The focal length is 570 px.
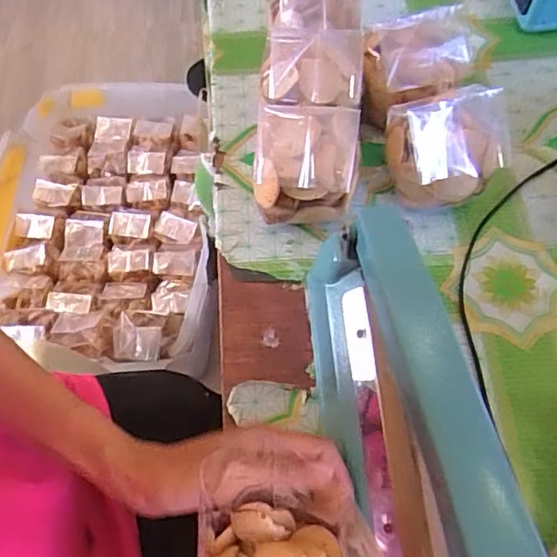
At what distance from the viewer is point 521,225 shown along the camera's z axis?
1.633ft

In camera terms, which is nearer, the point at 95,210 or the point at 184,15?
the point at 95,210

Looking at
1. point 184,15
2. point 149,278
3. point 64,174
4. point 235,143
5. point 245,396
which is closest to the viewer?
point 245,396

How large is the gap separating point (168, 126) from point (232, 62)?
66.8 cm

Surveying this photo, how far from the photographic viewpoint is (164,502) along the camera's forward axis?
0.324 m

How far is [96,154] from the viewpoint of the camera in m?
1.211

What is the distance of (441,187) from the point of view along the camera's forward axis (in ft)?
1.497

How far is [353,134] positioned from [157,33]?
123.7 cm

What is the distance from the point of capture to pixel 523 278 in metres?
0.471

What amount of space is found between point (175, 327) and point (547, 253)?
61.0cm

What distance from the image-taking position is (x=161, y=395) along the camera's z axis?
0.530 m

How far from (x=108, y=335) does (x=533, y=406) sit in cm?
65.4

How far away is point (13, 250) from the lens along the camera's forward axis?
1.079m

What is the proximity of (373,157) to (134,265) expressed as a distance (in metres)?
0.651

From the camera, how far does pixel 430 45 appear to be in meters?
0.485

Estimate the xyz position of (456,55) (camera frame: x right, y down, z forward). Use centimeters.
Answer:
(15.3, -19.2, 48.6)

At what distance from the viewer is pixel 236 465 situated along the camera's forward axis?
32.8 cm

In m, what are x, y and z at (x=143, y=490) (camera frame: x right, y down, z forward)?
(-0.078, 0.122, 0.325)

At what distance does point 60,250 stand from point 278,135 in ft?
2.576

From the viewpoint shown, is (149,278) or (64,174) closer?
(149,278)

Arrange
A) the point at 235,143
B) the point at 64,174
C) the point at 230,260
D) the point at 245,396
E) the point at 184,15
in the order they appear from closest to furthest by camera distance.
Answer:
the point at 245,396
the point at 230,260
the point at 235,143
the point at 64,174
the point at 184,15

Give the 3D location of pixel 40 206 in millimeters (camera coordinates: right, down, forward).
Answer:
(-478, -145, 1141)

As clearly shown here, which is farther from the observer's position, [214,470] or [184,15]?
[184,15]
